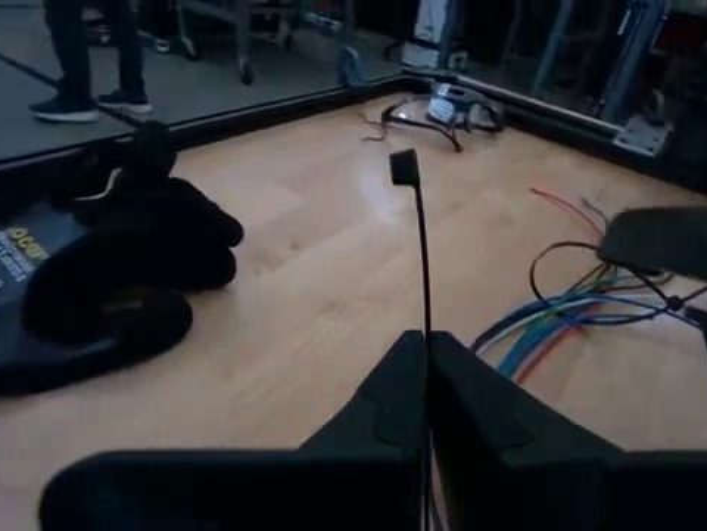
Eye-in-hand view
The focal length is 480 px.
[request] From this vantage point, how far off is the point at [585, 193]? (in centimeters)
[reply] Approx. 46.0 cm
[request] What distance is the point at [611, 438] from the camera at? (in centimeters)
[reply] Approx. 22.0 cm
[request] Okay, how far behind the point at [117, 304] does the point at [349, 250] sit? (in centimeters)
[reply] Approx. 8.9 cm
